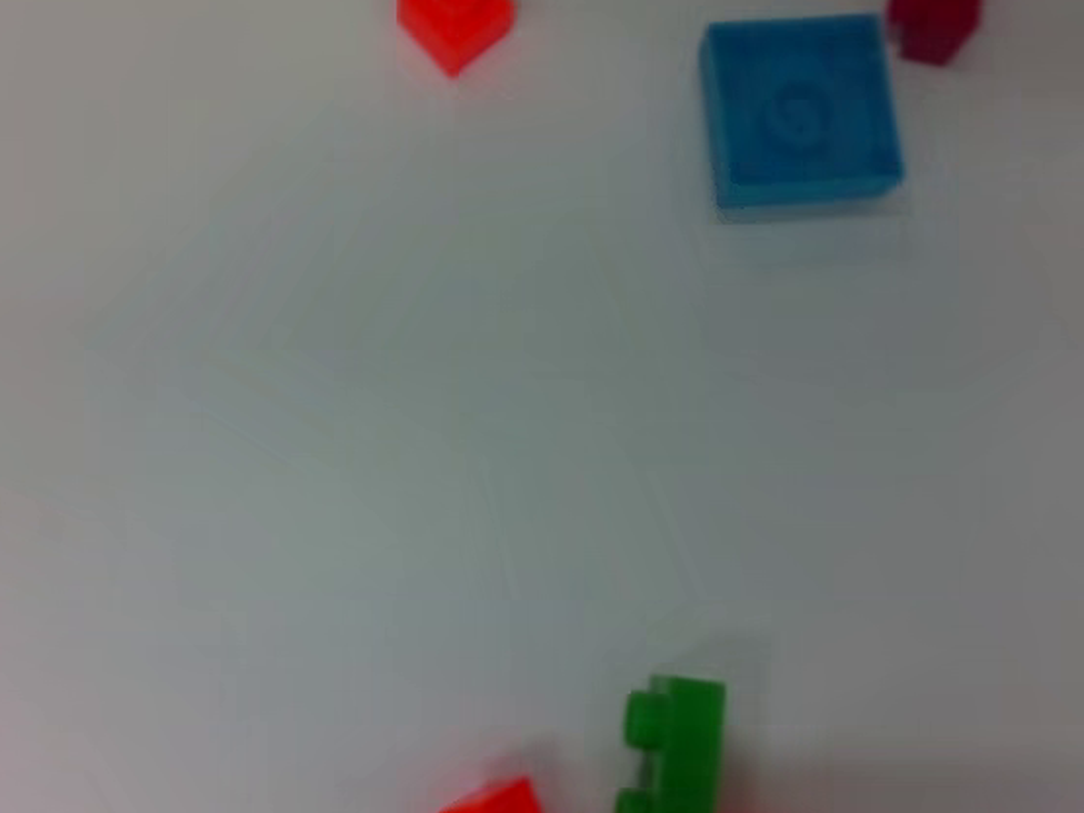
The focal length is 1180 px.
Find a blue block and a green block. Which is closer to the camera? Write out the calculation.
Blue block: pixel (799, 112), depth ≈ 21.6 cm
Green block: pixel (672, 774), depth ≈ 18.9 cm
Depths: 18.9 < 21.6
Closer to the camera: green block
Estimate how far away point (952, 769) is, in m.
0.205
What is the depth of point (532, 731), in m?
0.203
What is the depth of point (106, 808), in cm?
19.8
